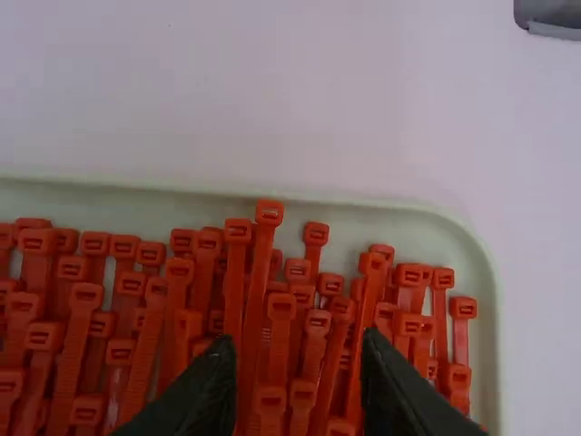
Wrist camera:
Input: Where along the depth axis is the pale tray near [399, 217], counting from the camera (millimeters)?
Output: 143 millimetres.
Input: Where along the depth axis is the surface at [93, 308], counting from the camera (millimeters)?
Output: 117 millimetres.
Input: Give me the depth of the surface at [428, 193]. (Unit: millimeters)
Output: 154 millimetres.
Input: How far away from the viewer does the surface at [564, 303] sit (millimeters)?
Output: 157 millimetres.
